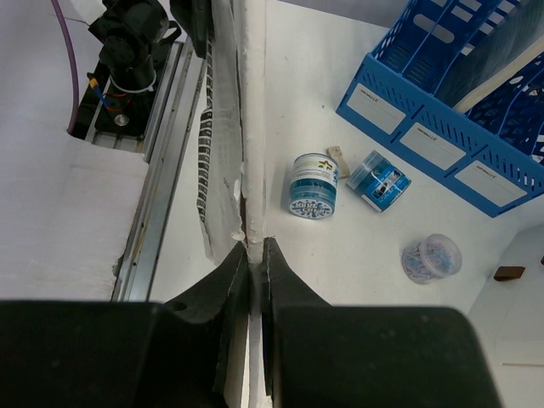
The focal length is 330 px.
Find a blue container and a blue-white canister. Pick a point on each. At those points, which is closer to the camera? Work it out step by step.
Blue container: pixel (389, 102), depth ≈ 49.3 cm
Blue-white canister: pixel (314, 182), depth ≈ 43.6 cm
Comparison: 43.6 < 49.3
Closer to the camera: blue-white canister
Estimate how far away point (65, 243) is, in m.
0.406
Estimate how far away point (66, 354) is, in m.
0.031
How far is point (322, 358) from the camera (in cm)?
3.1
